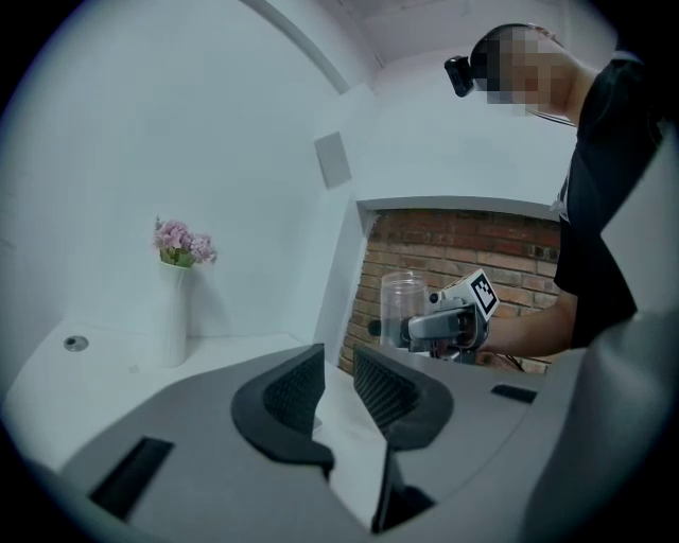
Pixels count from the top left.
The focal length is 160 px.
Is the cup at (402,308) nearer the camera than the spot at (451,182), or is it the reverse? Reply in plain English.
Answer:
Closer: the cup at (402,308)
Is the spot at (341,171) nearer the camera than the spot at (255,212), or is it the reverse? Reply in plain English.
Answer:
Closer: the spot at (255,212)
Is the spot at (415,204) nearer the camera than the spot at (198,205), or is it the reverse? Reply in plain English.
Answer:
Closer: the spot at (198,205)
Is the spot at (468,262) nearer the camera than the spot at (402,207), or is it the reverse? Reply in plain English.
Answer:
Closer: the spot at (468,262)
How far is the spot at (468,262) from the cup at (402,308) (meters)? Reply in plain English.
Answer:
It comes to 0.502 m.
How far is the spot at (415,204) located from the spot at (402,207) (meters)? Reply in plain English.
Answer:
Roughly 0.062 m in a straight line.
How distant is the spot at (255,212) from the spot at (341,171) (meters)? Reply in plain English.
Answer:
Looks like 0.400 m.
